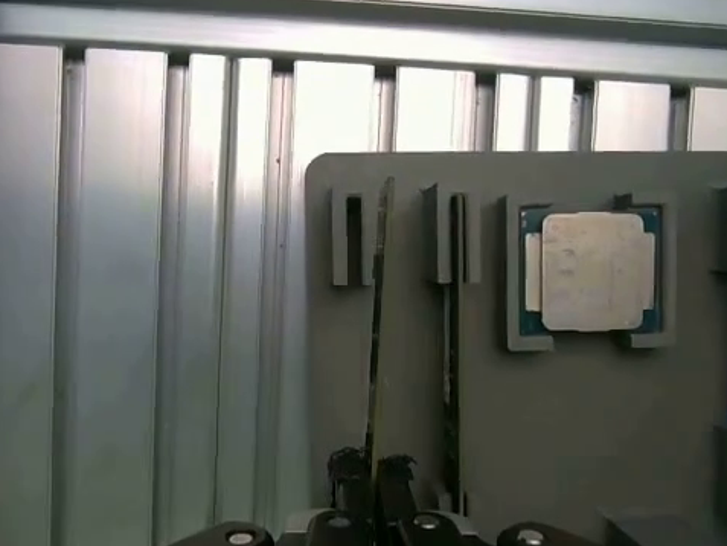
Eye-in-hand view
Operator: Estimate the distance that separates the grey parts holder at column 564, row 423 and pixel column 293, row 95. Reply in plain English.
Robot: Between the grey parts holder at column 564, row 423 and pixel column 293, row 95, the distance is 165 millimeters.
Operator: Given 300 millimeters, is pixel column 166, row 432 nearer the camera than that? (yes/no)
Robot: Yes
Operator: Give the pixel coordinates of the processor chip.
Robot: column 592, row 272
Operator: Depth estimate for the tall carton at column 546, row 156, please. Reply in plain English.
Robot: I can't spot any tall carton.
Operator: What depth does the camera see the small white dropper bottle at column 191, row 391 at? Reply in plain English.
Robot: The camera can't see the small white dropper bottle from here.
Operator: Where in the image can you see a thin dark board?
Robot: column 454, row 331
